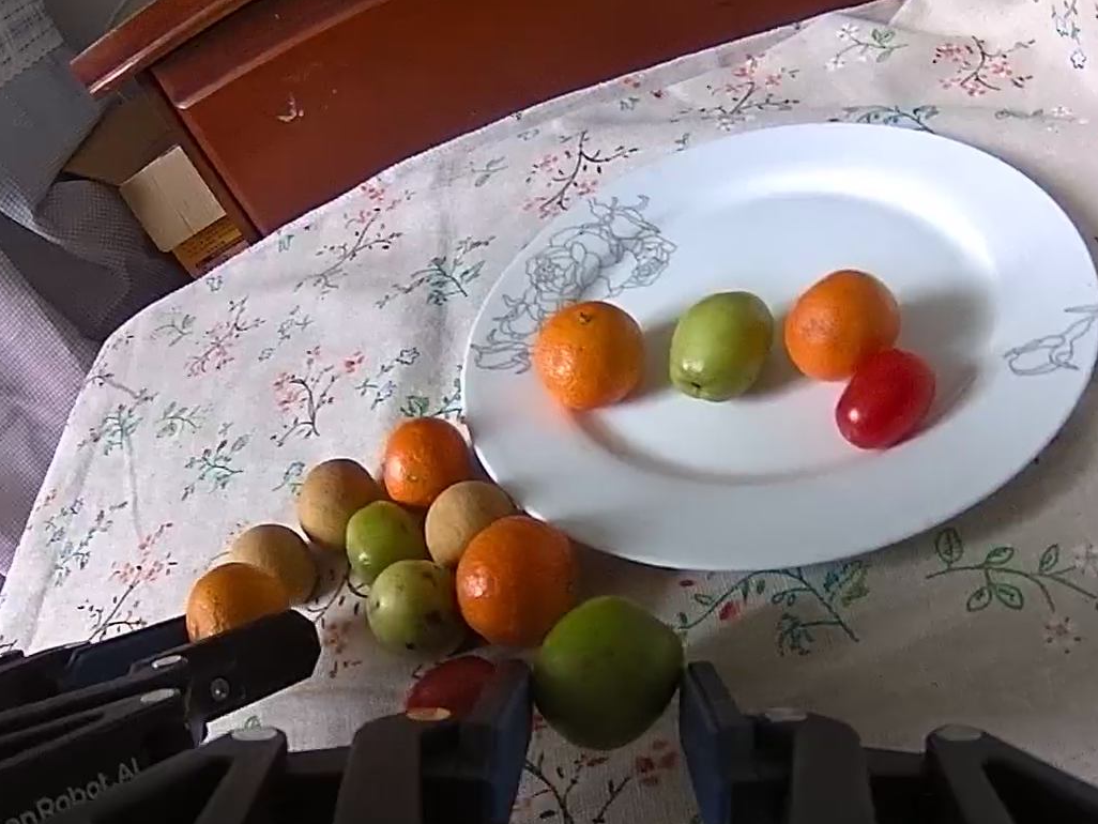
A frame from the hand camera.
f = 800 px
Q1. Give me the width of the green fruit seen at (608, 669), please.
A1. 26mm wide.

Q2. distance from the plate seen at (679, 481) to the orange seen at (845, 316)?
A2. Close to 63mm.

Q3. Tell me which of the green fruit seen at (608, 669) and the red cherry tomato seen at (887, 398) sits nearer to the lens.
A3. The green fruit, by the look of it.

